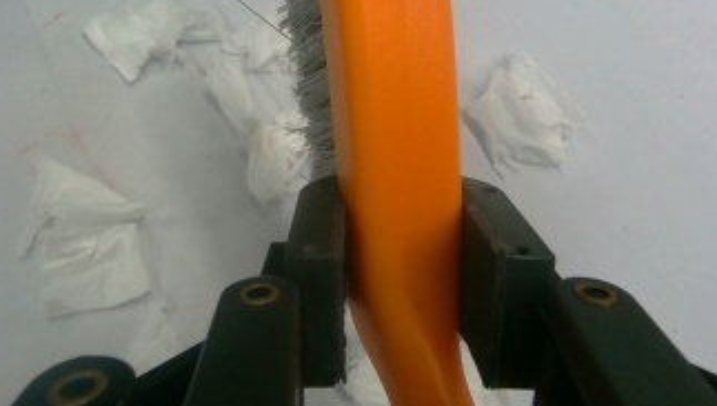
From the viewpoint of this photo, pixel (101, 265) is 20 cm away.
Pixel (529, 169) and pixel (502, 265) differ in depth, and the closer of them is pixel (502, 265).
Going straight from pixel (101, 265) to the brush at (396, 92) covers 16 cm.
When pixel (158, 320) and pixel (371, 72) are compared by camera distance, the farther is pixel (158, 320).
